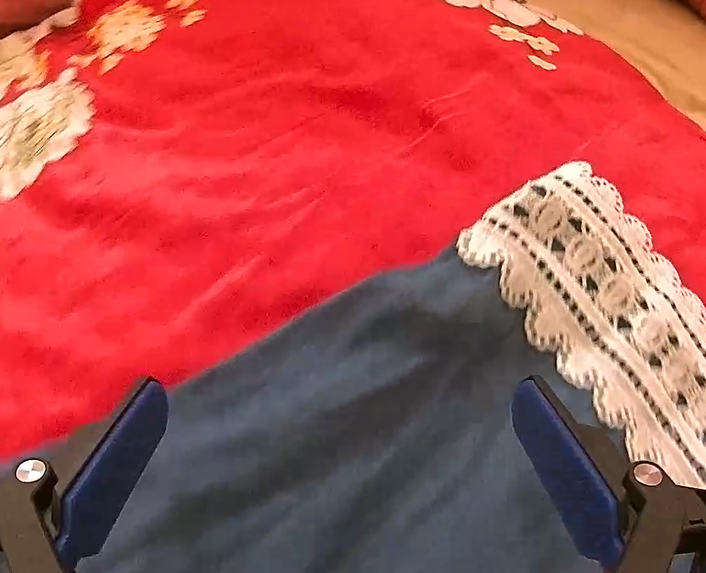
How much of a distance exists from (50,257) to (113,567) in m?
0.139

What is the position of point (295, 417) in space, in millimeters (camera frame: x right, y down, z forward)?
(-17, 39, 125)

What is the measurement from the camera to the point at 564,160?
184mm

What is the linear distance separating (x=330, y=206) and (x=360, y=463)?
0.105m

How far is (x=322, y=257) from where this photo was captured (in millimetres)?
167

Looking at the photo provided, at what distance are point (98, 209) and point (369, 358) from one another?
0.484 feet

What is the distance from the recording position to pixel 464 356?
136 millimetres

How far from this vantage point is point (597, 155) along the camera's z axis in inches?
7.26

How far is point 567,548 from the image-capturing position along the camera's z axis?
103 millimetres

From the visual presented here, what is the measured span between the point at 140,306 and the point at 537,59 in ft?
0.829

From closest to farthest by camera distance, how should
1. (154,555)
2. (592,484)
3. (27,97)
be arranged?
1. (592,484)
2. (154,555)
3. (27,97)

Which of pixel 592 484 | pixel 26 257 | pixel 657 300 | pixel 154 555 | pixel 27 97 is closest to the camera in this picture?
pixel 592 484

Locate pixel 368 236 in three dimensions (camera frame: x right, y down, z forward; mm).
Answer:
(6, -20, 171)

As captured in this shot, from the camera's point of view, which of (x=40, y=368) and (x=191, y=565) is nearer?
(x=191, y=565)

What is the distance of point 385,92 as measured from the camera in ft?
0.697

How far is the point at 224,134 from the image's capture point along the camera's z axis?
20.4 centimetres

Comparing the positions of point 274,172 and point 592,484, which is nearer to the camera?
point 592,484

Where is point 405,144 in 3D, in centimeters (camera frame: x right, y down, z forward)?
(2.5, -6.6, 19.4)

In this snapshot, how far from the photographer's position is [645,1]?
34.2cm

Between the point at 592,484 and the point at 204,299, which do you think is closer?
the point at 592,484

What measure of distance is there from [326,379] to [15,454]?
0.128m

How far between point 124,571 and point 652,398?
0.180 m

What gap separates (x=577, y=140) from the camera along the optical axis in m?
0.190
